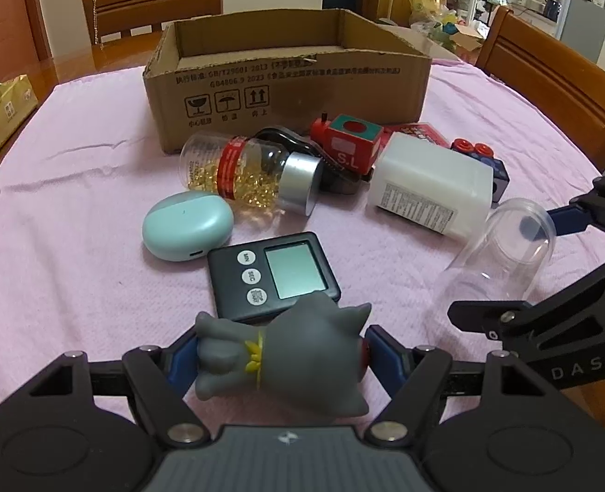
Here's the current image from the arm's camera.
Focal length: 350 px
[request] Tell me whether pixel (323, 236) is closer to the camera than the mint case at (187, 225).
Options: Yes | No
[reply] No
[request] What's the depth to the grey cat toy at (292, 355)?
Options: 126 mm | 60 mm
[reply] 126 mm
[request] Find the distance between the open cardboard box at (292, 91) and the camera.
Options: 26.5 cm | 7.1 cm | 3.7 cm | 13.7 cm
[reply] 26.5 cm
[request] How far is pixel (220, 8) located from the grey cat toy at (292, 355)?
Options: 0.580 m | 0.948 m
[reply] 0.948 m
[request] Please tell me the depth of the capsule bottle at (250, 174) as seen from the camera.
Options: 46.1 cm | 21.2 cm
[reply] 21.2 cm
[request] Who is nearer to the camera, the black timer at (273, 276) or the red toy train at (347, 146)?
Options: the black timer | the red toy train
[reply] the black timer
